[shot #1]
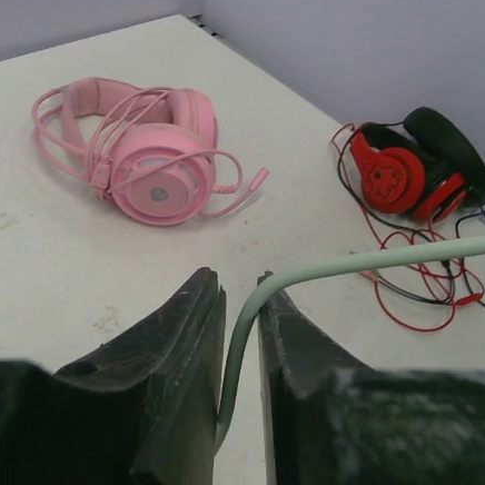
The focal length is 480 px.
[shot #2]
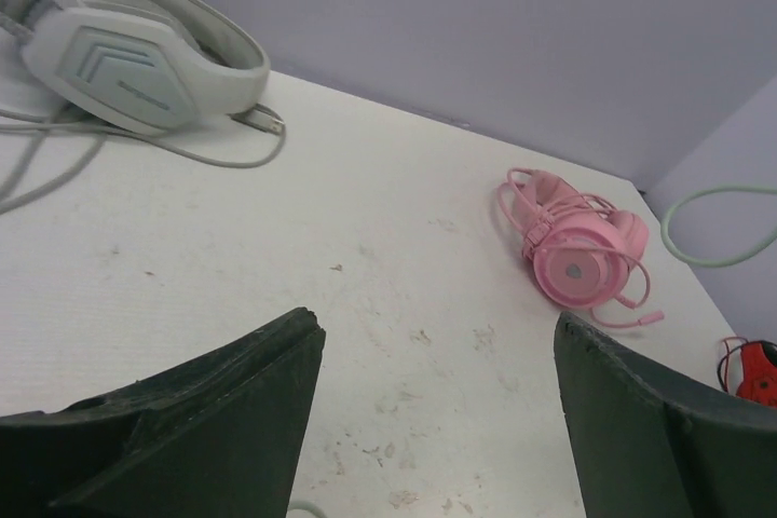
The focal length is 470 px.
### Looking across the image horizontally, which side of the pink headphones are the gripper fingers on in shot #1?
Right.

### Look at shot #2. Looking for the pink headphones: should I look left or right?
Right.

